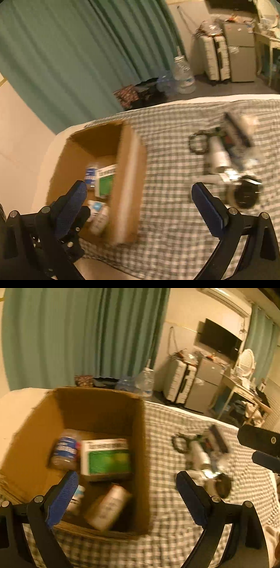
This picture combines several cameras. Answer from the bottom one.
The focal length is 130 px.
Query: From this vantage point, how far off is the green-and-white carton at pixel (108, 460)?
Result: Depth: 24.1 centimeters.
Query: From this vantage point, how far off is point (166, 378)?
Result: Depth: 183.1 centimeters.
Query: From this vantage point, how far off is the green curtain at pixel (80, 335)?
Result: Depth: 114.1 centimeters.
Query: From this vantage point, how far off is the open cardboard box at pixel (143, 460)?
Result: Depth: 19.8 centimeters.
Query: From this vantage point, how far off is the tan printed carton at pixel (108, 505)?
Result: Depth: 16.8 centimeters.
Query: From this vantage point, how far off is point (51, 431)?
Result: Depth: 27.4 centimeters.
